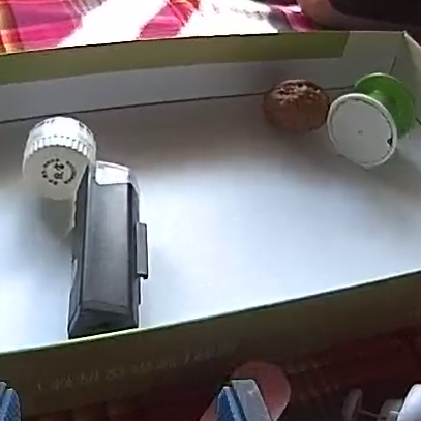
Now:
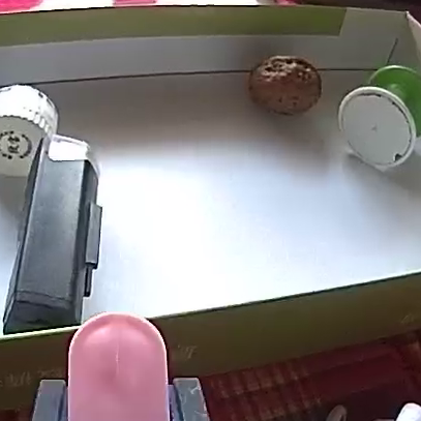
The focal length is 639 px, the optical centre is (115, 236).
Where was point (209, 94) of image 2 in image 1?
[230, 117]
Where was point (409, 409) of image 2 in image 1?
[416, 389]
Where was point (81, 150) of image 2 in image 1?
[123, 174]
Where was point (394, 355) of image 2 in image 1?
[404, 346]
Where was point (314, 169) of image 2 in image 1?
[326, 180]
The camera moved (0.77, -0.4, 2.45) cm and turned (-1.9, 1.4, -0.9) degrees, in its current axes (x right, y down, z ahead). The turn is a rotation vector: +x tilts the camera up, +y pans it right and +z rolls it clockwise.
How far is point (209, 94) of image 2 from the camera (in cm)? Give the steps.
Match in image 1: (230, 117)
Lens distortion: small
Without the rotation = (230, 117) rotated by (1.9, -1.4, 0.9) degrees = (217, 97)
Disparity in x = 217 - 209 = 8 px, too small to triangulate
Depth ≈ 26.5 cm
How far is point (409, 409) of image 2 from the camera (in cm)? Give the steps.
Match in image 1: (416, 389)
Lens distortion: too large to triangulate
Depth ≈ 15.0 cm
